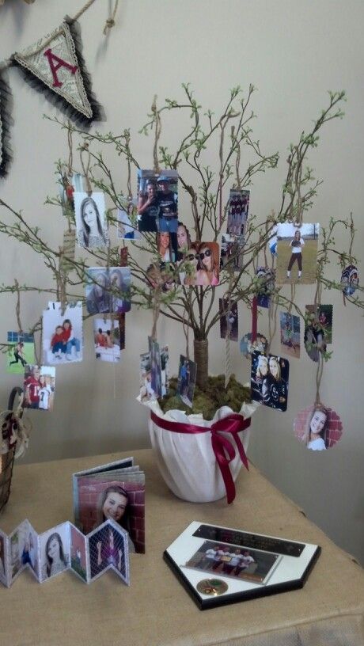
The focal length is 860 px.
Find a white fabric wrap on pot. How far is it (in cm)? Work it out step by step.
Pixel: (194, 454)
Edge pixels: (182, 411), (205, 502)
Apparent size = √((205 − 182)² + (502 − 411)²) = 94 px
Real size ≈ 17.7 cm
Distance = focal length × real size ÷ apparent size = 860 × 17.7 ÷ 94 = 161.9 cm
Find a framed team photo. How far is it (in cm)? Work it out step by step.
Pixel: (237, 564)
Edge pixels: (166, 562), (312, 565)
Apparent size = √((312 − 166)² + (565 − 562)²) = 146 px
Real size ≈ 24.6 cm
Distance = focal length × real size ÷ apparent size = 860 × 24.6 ÷ 146 = 144.9 cm
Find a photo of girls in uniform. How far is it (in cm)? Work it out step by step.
Pixel: (233, 561)
Edge pixels: (189, 559), (274, 566)
Apparent size = √((274 − 189)² + (566 − 559)²) = 85 px
Real size ≈ 14.4 cm
Distance = focal length × real size ÷ apparent size = 860 × 14.4 ÷ 85 = 145.7 cm
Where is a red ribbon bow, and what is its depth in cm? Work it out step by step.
Pixel: (216, 442)
Edge pixels: (151, 411), (248, 465)
Apparent size = √((248 − 151)² + (465 − 411)²) = 111 px
Real size ≈ 20.6 cm
Distance = focal length × real size ÷ apparent size = 860 × 20.6 ÷ 111 = 159.6 cm
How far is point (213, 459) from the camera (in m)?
1.611
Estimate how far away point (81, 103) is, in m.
1.893
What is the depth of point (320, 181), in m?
2.031
